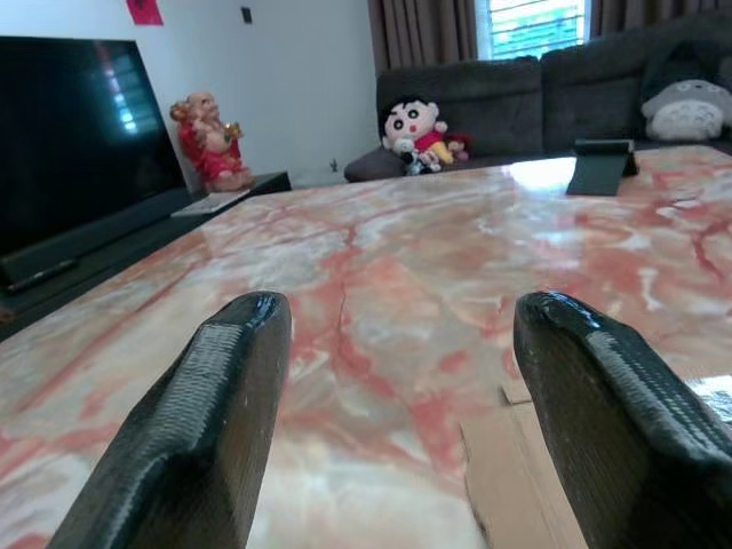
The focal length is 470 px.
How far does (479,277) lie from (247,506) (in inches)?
15.07

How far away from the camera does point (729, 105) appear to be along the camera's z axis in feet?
5.327

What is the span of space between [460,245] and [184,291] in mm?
327

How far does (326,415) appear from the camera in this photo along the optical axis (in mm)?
296

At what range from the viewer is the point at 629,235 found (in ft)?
1.509

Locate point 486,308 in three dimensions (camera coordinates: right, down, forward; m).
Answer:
(0.098, 0.029, 0.379)

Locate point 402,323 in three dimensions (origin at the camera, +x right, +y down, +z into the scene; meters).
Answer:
(0.029, 0.042, 0.383)

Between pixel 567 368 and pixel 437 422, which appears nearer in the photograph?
pixel 567 368

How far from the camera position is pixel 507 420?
0.263m

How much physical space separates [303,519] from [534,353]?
18.6 centimetres

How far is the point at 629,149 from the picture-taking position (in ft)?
1.917

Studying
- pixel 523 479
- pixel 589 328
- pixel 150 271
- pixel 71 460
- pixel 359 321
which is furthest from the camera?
pixel 150 271

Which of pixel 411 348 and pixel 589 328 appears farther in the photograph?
pixel 411 348

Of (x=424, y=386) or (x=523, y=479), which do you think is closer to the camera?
(x=523, y=479)

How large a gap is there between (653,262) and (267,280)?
0.385 m

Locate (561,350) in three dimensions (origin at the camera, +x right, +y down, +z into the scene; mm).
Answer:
(33, 13, 79)

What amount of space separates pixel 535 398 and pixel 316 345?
0.294 m

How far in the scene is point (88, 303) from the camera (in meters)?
0.570

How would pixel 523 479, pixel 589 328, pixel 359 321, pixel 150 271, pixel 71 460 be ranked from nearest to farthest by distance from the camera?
pixel 589 328 → pixel 523 479 → pixel 71 460 → pixel 359 321 → pixel 150 271

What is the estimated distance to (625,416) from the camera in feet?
0.201

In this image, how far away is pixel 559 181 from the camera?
2.195 ft

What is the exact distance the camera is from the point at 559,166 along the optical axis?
2.429ft

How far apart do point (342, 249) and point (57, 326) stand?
337mm
